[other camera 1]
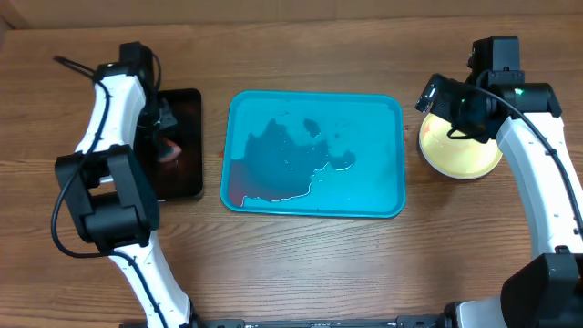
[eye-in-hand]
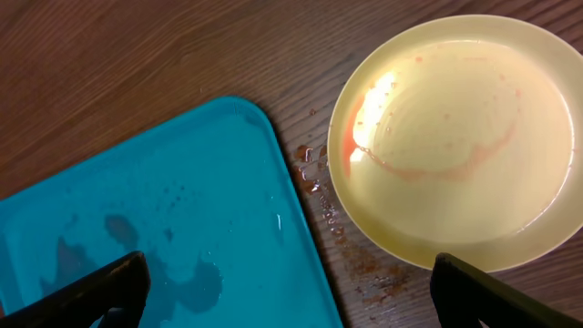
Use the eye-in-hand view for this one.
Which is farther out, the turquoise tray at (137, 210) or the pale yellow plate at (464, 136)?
The turquoise tray

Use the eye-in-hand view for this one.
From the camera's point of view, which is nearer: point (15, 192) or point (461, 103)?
Point (461, 103)

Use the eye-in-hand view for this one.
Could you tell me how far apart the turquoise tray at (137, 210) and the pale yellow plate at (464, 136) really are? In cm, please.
32.6 cm

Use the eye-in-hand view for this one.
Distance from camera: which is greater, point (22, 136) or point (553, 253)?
Point (22, 136)

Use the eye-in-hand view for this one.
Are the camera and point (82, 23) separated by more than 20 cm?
Yep

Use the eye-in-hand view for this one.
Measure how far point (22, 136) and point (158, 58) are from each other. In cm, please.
22.6 cm

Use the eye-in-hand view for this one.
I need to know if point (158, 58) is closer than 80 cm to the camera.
Yep

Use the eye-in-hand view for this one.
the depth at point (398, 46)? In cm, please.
21.9 cm

